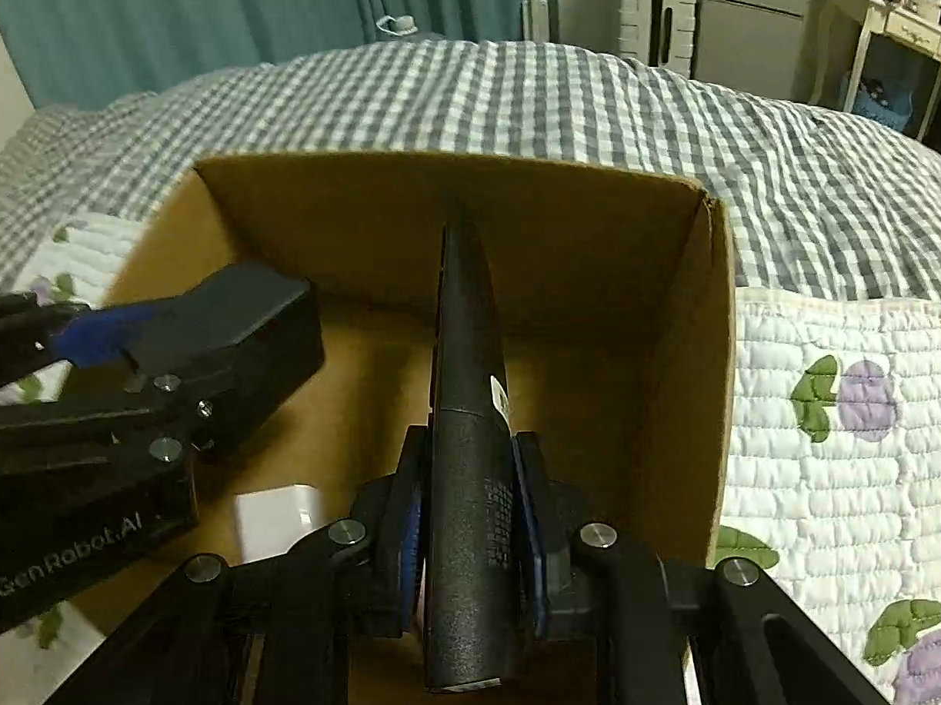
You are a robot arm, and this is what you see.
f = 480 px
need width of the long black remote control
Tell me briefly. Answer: Roughly 0.018 m.
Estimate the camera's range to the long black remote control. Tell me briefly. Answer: I'd say 0.105 m.
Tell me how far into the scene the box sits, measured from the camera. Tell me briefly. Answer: It's roughly 0.115 m from the lens.
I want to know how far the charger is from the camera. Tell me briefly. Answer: 0.180 m.
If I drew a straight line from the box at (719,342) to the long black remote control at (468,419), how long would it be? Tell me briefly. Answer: Around 0.070 m.
